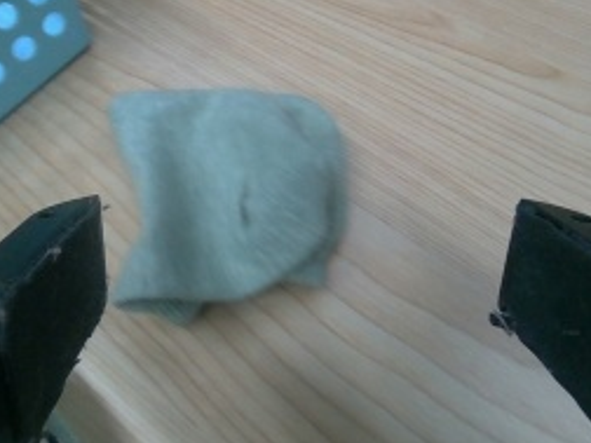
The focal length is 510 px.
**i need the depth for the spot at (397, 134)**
19.2 cm

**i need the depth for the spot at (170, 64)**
20.6 cm

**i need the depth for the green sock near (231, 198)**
17.1 cm

